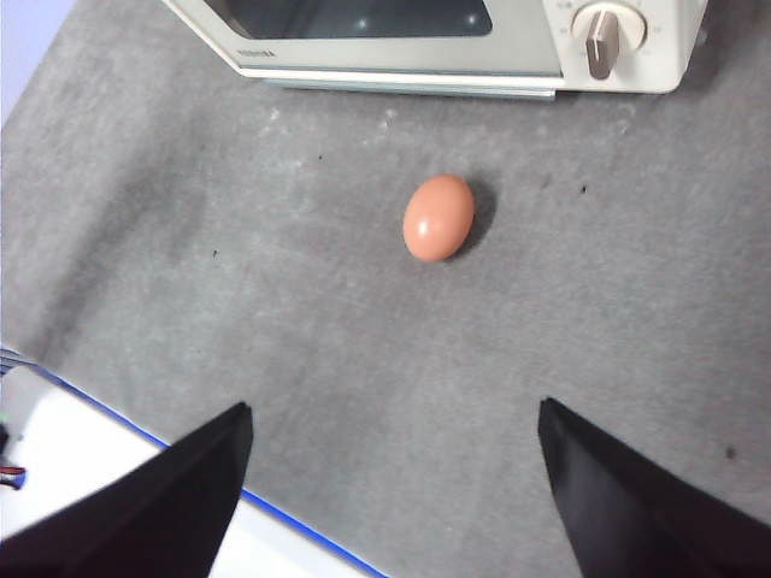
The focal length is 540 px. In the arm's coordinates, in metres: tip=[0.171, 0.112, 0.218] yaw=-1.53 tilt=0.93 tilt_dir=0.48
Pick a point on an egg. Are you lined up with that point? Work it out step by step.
Egg: pixel (440, 210)
Where the gripper would land if lowered vertically: (582, 491)
Gap right in the image ≈ -0.054 m
Gap up in the image ≈ 0.160 m
Image right, in the arm's axes = (cos(yaw), sin(yaw)) = (cos(-1.53), sin(-1.53)) = (0.041, -0.999)
Image up, in the arm's axes = (-sin(yaw), cos(yaw)) = (0.999, 0.041)
Move = gap right × image right + gap up × image up = -0.054 × (0.041, -0.999) + 0.160 × (0.999, 0.041) = (0.158, 0.061) m
Target = tip + move = (0.171, 0.112) + (0.158, 0.061) = (0.329, 0.173) m
Length of the move = √(0.158² + 0.061²) = 0.169 m
Lined up (within 0.02 m)? 0.169 ≥ 0.02, so no
